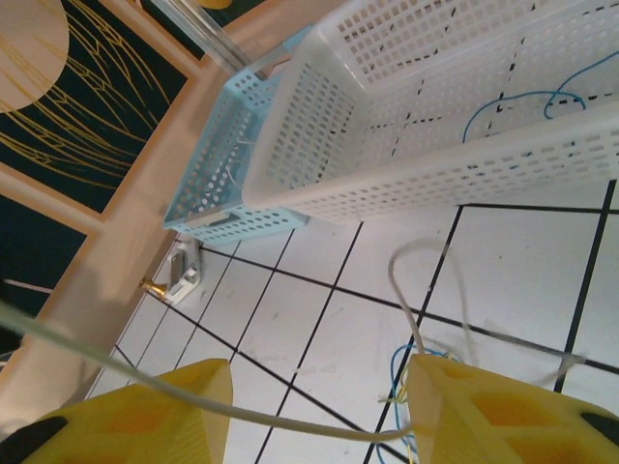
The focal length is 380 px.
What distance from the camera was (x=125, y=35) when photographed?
2.173ft

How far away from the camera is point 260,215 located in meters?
0.440

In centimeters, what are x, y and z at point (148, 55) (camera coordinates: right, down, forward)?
(-29.3, -32.9, 69.0)

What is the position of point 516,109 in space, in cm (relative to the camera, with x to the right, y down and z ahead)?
(18.0, -11.0, 32.9)

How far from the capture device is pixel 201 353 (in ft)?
1.534

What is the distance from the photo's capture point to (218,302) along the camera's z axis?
1.628ft

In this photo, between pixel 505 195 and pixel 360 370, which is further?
pixel 360 370

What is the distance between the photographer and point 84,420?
65 millimetres

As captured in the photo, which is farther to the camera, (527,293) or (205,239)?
(205,239)

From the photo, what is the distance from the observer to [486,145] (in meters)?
0.209

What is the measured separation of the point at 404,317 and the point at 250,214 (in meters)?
0.216

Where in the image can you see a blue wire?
[507,99]

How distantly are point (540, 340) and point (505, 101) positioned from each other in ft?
0.705

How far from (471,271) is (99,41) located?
2.265 feet

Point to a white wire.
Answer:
(290, 425)

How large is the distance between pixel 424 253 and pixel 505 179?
0.311ft

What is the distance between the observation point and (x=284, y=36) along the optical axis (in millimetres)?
673

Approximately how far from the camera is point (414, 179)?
269 mm

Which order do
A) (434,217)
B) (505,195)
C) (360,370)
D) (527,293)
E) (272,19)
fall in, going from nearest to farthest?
(527,293)
(505,195)
(360,370)
(434,217)
(272,19)
